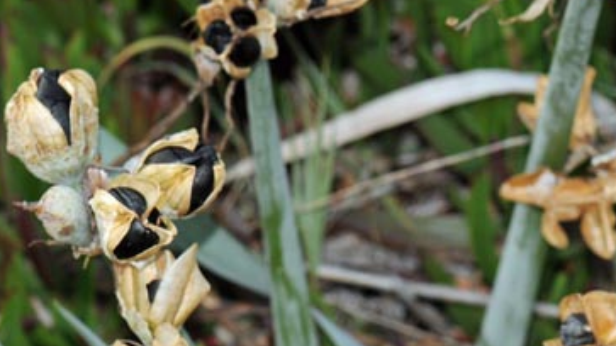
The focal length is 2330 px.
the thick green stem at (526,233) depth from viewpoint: 80.5 cm.
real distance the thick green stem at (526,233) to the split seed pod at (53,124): 21.1 cm.
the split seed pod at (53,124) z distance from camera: 64.2 cm.
